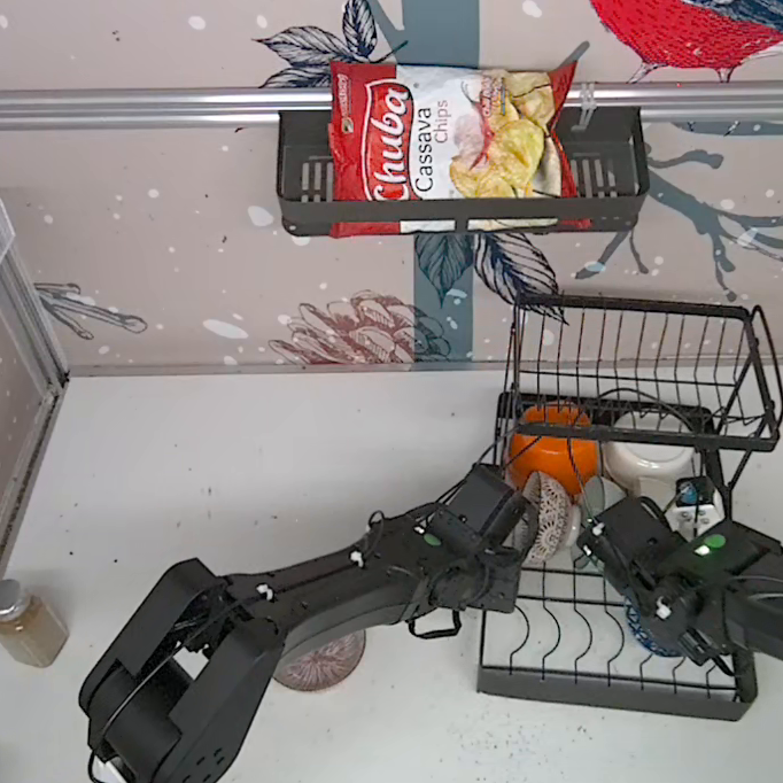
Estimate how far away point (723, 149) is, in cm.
102.7
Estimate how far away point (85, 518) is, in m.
1.076
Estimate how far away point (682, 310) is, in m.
0.944
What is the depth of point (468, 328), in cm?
122.9
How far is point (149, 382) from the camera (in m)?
1.236
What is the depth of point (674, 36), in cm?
92.6
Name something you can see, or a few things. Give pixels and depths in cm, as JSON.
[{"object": "red cassava chips bag", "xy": [395, 130], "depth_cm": 88.2}, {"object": "glass jar with amber contents", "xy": [22, 622], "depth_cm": 88.2}]
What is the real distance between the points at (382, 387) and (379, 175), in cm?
42.5
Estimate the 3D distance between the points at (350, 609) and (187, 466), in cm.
59.6
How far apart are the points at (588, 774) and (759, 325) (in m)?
0.513
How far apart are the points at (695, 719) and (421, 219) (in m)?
0.612
